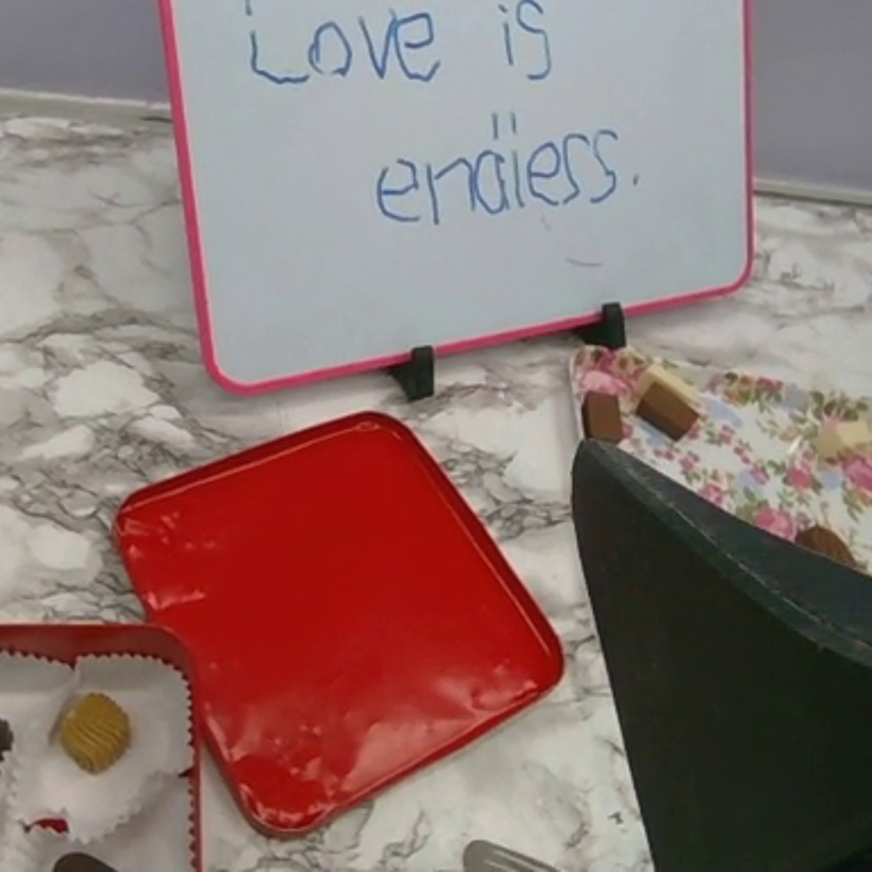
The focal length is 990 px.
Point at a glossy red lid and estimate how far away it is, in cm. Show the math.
Location: (312, 555)
Opposite edges: (255, 447), (421, 765)
Size in the image = sqrt((421 - 255)^2 + (765 - 447)^2) = 359 px
Actual size ≈ 18.6 cm
Depth = focal length * actual size / size in the image = 990 * 18.6 / 359 = 51.3 cm
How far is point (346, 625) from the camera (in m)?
0.496
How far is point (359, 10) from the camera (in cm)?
55.5
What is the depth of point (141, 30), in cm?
71.1
